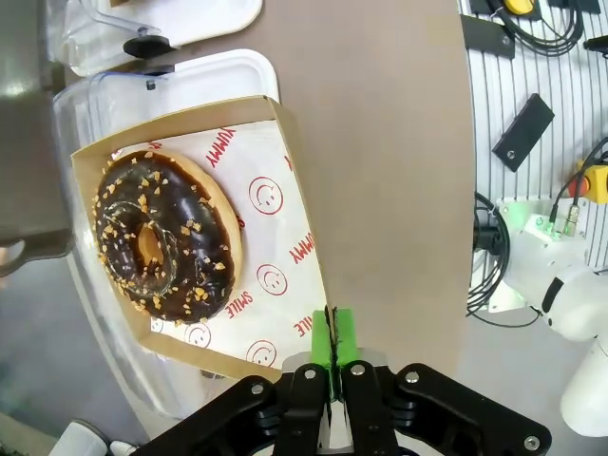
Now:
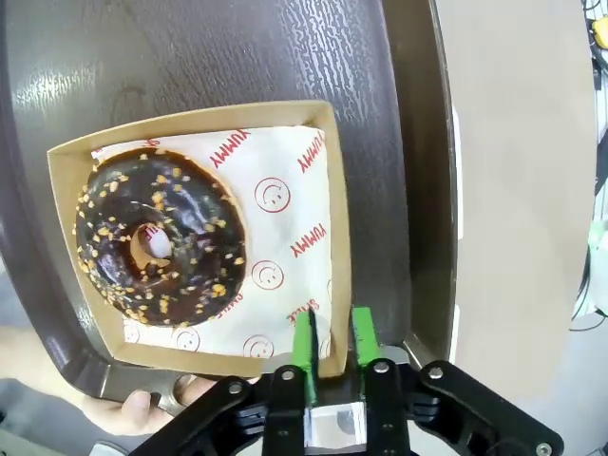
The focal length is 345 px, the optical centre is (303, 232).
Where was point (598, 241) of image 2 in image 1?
[524, 224]
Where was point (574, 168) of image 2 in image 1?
[437, 123]
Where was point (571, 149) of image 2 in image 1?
[431, 103]
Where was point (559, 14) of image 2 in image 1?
out of view
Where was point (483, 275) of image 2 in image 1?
[332, 232]
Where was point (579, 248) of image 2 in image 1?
[460, 214]
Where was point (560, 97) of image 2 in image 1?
[411, 49]
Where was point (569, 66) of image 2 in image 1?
[425, 19]
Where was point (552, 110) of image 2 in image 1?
[400, 63]
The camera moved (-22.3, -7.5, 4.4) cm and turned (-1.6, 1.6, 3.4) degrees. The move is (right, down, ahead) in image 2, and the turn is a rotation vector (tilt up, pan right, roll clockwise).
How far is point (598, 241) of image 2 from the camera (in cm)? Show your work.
Same point in image 1: (524, 224)
Lens distortion: too large to triangulate
Estimated depth ≈ 52.9 cm
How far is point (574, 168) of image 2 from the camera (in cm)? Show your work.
Same point in image 1: (437, 123)
Lens distortion: too large to triangulate
Estimated depth ≈ 36.7 cm
